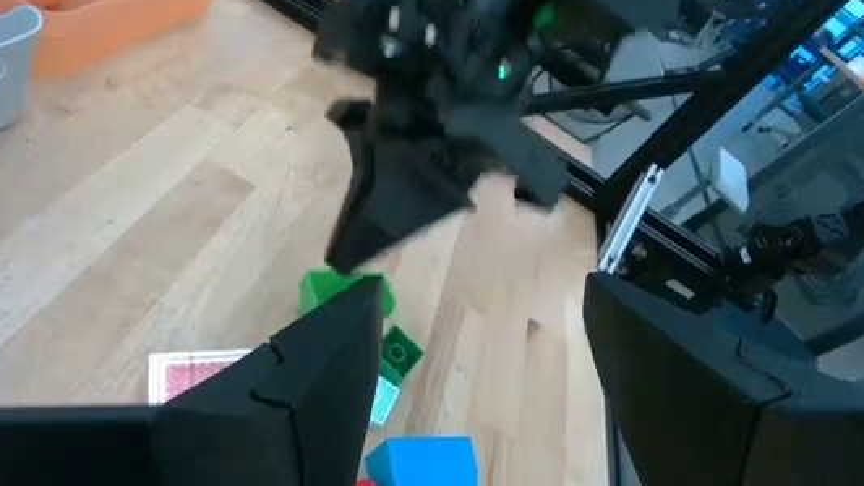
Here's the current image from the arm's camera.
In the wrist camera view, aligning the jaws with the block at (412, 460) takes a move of 0.02 m left and 0.20 m down.
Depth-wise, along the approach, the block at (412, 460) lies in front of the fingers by 0.15 m.
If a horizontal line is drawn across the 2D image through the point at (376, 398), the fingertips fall above it.
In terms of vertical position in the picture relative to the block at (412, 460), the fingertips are further up.
